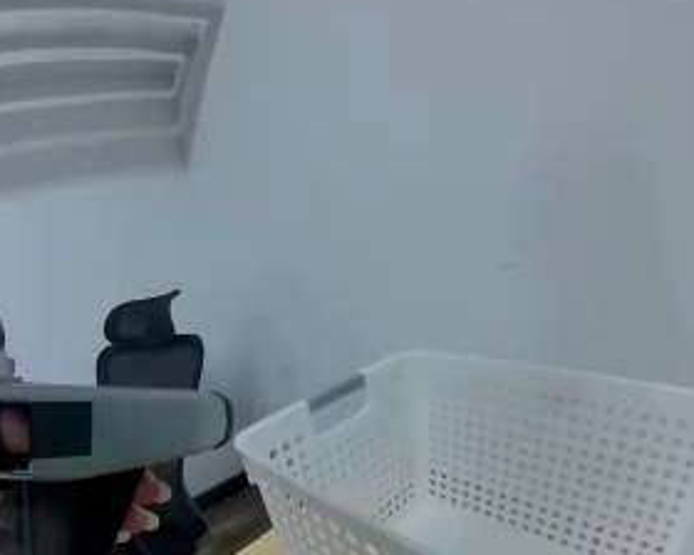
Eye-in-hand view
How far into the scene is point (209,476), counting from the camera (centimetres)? roughly 155.6 cm
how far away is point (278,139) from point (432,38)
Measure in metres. roughly 0.529 m
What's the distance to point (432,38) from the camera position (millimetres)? roughly 736 mm
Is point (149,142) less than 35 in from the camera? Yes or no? no
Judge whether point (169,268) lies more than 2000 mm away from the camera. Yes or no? no
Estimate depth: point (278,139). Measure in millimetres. roughly 1107 mm
